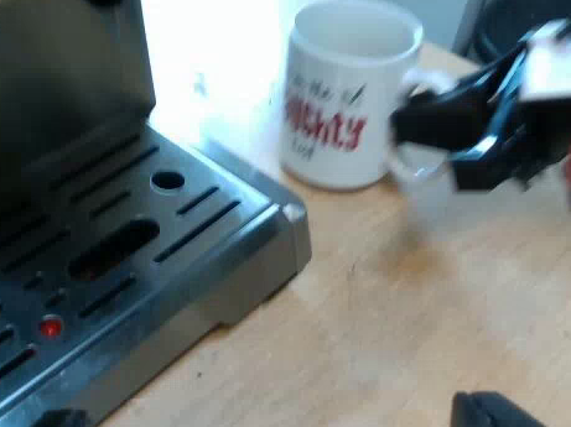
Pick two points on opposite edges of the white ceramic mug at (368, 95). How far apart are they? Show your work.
True span ≈ 11.7 cm
Edges: (360, 186), (377, 0)
Span in pixels = √((377 - 360)² + (186 - 0)²) = 187 px
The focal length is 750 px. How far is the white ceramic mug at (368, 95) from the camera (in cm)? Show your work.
Distance from the camera = focal length × true span / span in pixels = 750 × 11.7 / 187 = 46.9 cm
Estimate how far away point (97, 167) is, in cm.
41.7
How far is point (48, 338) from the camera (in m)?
0.340
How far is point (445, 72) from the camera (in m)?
0.617
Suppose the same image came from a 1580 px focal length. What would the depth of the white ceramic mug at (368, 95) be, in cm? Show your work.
Distance from the camera = focal length × true span / span in pixels = 1580 × 11.7 / 187 = 98.9 cm
